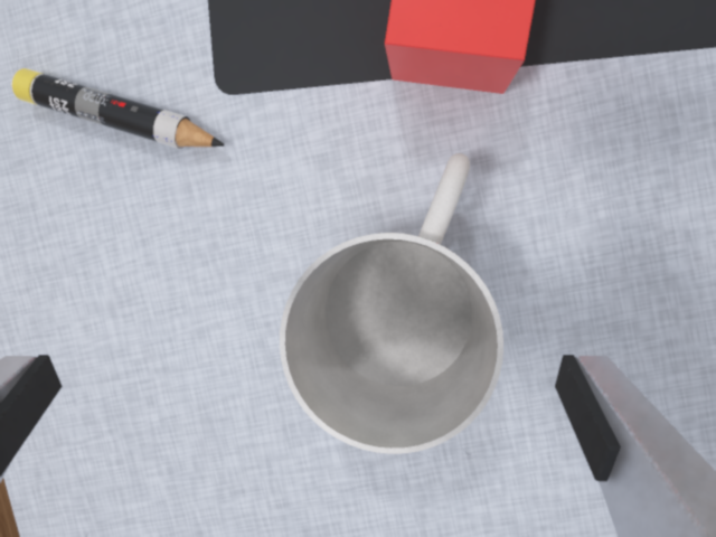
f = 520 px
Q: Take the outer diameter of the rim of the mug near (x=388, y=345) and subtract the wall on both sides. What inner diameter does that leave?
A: Approximately 9 centimetres.
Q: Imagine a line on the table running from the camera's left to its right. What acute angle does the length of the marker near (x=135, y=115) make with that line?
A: Approximately 17°.
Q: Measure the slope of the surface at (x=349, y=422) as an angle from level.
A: Approximately 89°.
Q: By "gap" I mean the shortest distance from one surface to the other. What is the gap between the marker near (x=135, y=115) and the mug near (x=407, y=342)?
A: Approximately 9 centimetres.
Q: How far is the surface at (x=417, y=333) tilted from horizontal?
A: Approximately 0°.
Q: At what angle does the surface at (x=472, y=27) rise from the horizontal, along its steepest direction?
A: Approximately 0°.
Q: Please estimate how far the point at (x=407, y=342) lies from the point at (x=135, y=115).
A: Approximately 19 centimetres.
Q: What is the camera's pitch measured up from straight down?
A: Approximately 9°.
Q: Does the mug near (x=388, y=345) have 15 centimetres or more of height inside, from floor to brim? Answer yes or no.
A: No.
